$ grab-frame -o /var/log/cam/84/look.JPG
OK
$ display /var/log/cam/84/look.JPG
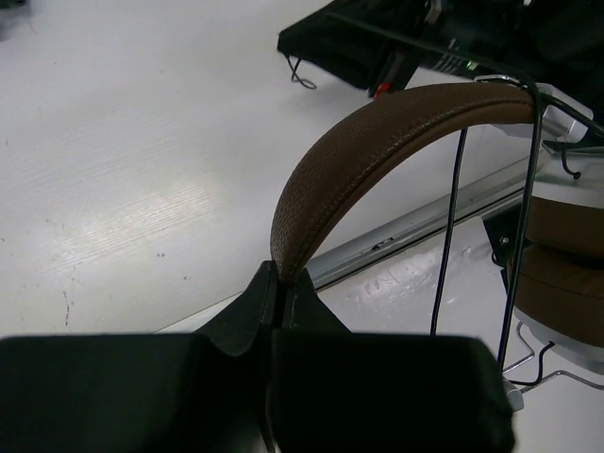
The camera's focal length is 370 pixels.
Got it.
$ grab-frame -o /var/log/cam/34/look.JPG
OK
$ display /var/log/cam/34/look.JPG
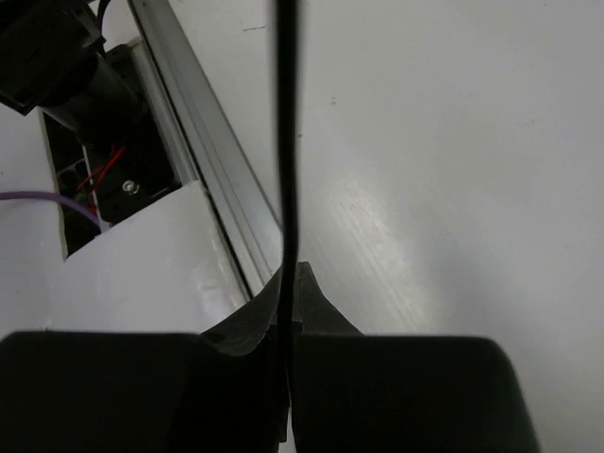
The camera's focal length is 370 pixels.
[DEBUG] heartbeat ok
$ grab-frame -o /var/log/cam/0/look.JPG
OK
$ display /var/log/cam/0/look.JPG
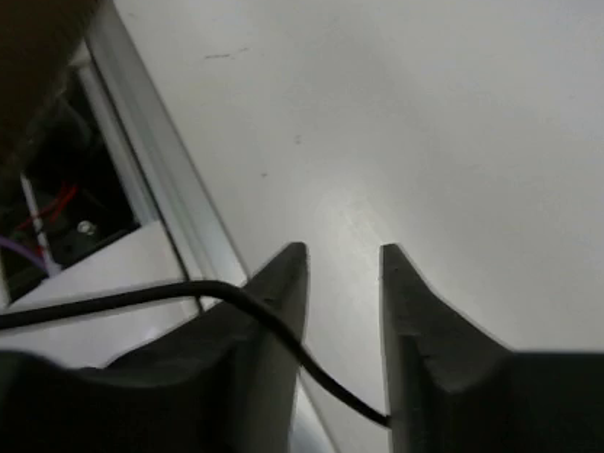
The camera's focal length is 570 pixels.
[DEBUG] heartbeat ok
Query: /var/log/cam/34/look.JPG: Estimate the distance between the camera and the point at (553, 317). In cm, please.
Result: 20.1 cm
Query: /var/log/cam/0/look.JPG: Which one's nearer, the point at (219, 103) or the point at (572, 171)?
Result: The point at (572, 171)
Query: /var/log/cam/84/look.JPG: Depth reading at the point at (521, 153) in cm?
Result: 54.2 cm
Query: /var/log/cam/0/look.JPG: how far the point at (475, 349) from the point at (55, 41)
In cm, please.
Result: 7.2 cm
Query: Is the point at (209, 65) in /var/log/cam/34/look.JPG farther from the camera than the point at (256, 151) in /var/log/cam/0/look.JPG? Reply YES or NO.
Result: NO
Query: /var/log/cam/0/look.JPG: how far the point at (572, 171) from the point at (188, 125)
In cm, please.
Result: 31.6 cm
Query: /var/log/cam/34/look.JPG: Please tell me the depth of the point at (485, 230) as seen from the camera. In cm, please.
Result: 22.8 cm
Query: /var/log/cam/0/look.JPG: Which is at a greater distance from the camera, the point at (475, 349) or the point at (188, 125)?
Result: The point at (188, 125)
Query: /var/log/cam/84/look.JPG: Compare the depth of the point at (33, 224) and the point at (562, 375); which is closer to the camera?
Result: The point at (33, 224)
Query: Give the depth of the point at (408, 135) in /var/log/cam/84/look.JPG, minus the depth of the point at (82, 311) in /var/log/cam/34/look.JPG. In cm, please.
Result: -16.4 cm
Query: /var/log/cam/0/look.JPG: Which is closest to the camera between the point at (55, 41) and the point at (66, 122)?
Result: The point at (55, 41)
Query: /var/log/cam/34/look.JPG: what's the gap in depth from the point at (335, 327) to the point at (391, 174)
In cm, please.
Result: 17.7 cm
